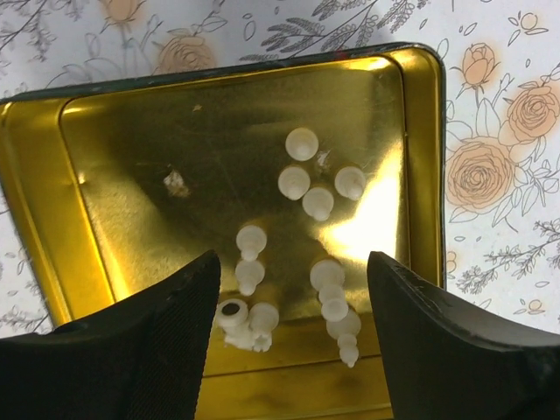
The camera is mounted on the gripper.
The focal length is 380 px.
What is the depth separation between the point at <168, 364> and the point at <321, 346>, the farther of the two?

13.5cm

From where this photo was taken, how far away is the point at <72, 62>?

18.5cm

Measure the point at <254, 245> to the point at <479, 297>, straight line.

13.7cm

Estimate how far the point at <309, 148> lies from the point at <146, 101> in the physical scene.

8.2cm

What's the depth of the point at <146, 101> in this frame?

18.6cm

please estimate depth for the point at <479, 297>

21.8cm

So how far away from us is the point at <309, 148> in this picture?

19.0cm

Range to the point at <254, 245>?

20.2cm

